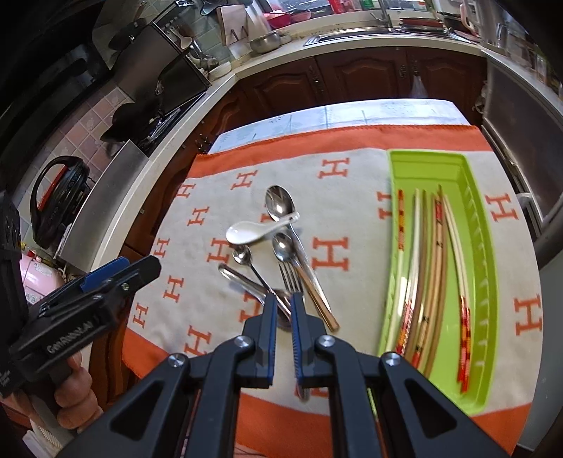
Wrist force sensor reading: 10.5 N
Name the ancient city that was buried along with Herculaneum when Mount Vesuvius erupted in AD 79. The city was Pompeii.
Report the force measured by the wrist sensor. The wrist sensor measures a force of 10.5 N.
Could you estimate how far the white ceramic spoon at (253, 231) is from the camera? Estimated at 12.0in.
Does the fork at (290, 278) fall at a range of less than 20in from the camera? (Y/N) Y
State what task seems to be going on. Utensils seem to be being sorted, with chopsticks placed in a tray and spoons and other cutlery still on the table.
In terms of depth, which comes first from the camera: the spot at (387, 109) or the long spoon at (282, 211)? The long spoon, by the look of it.
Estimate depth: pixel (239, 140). 19.6in from the camera.
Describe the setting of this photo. It is a kitchen with a cloth-covered table in front of a curved counter.
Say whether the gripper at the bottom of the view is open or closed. It is open.
